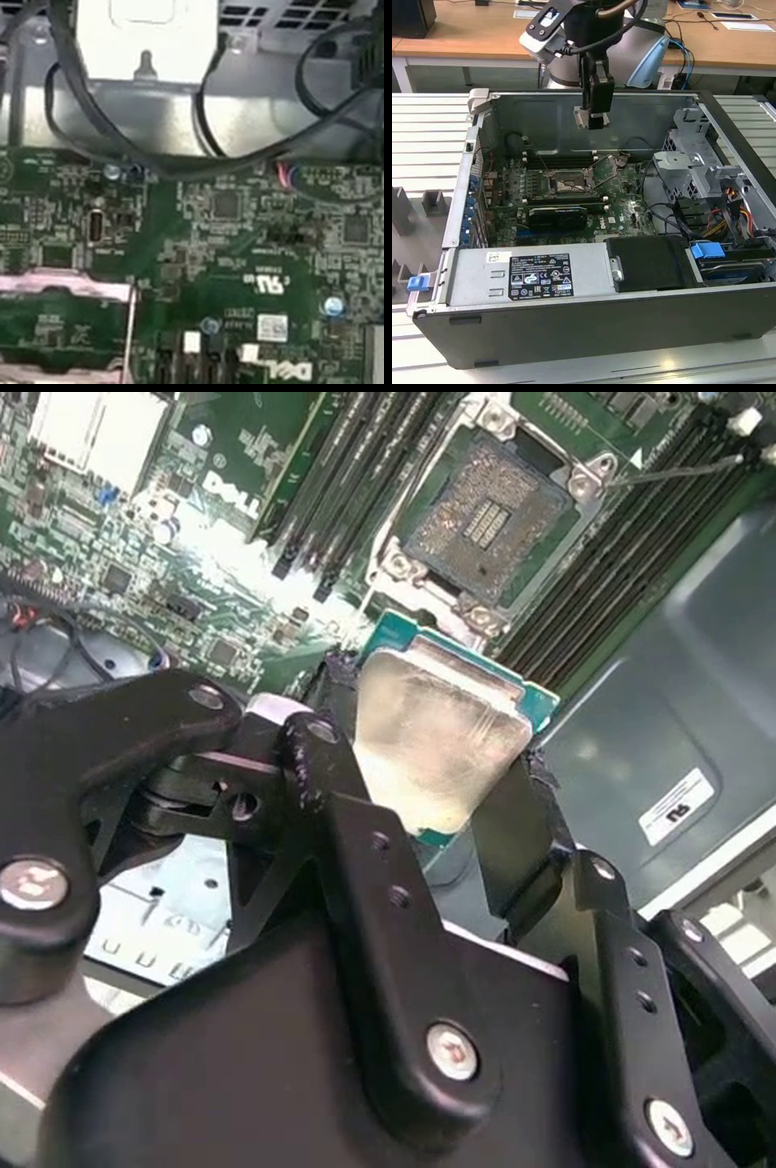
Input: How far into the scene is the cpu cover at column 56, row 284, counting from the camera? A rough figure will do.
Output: 13 in
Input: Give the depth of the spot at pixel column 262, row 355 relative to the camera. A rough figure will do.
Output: 13 in
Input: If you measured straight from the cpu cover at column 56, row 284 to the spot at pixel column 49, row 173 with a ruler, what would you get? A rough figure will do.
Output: 2 in
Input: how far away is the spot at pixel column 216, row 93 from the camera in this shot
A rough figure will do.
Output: 14 in
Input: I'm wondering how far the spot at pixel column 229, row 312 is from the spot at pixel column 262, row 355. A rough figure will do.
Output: 1 in
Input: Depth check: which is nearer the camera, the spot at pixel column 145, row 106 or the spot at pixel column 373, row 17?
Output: The spot at pixel column 373, row 17
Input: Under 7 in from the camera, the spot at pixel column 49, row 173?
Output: Nope
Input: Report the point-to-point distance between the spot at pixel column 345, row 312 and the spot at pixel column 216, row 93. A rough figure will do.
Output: 5 in
